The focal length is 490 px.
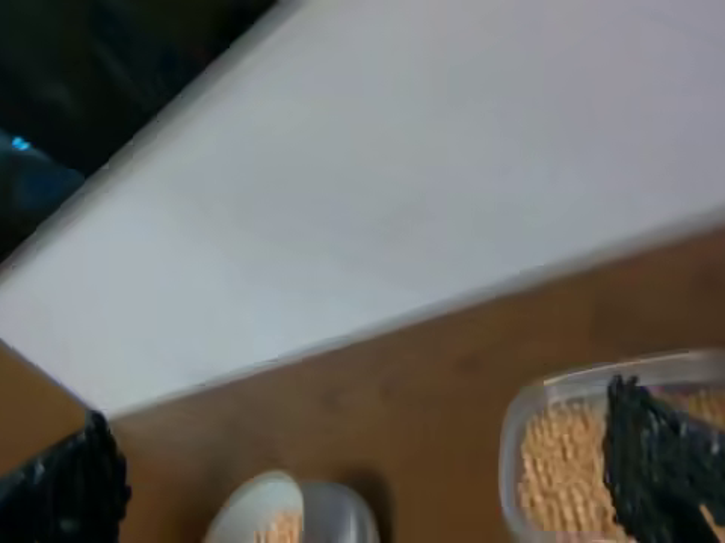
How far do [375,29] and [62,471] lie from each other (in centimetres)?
44.0

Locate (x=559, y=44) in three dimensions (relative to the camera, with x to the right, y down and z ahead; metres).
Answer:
(0.163, -0.189, 0.408)

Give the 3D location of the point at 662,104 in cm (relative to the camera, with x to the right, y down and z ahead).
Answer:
(25.3, -14.1, 41.9)

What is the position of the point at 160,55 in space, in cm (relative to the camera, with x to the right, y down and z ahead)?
(-24.8, -26.6, 58.9)

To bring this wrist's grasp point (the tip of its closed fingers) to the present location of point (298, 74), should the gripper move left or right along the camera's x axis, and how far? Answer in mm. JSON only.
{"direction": "left", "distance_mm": 60}

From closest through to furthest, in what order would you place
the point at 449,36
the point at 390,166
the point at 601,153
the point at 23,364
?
1. the point at 449,36
2. the point at 601,153
3. the point at 390,166
4. the point at 23,364

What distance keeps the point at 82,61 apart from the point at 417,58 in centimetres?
47.4

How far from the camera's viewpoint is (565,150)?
46.2 cm

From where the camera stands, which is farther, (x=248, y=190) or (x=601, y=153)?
(x=248, y=190)

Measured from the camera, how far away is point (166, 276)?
2.404 ft

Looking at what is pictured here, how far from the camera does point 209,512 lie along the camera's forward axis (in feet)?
1.961

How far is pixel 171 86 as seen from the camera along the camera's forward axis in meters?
0.607

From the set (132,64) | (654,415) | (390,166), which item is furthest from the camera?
(132,64)

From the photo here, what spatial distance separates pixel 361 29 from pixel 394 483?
1.377ft

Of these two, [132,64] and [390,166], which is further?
[132,64]

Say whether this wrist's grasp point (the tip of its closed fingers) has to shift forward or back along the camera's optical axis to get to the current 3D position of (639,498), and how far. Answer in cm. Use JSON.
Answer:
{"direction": "back", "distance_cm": 1.8}

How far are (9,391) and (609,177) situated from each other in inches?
44.82

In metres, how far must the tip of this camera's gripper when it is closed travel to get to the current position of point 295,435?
0.545

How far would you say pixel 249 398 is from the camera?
2.432 ft

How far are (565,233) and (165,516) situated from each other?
24.25 inches

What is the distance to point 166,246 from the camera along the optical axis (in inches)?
27.18

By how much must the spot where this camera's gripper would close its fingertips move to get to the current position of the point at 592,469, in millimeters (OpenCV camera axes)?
(147, 89, 214)

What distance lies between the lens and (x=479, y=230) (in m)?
0.541

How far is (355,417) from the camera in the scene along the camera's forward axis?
0.566 metres

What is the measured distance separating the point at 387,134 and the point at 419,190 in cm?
7.0

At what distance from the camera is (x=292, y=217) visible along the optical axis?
0.599 m

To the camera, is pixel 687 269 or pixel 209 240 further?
pixel 209 240
